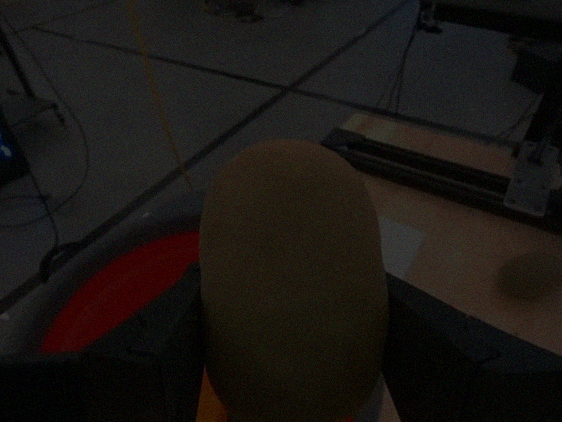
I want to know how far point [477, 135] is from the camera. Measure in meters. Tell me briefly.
Close to 2.3 meters.

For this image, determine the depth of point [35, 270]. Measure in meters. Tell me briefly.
That's 1.6 meters.

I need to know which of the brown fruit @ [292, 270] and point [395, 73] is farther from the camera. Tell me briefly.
point [395, 73]

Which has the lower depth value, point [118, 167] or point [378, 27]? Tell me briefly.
Point [118, 167], by the look of it.

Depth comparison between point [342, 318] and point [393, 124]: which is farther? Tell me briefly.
Point [393, 124] is the farther one.

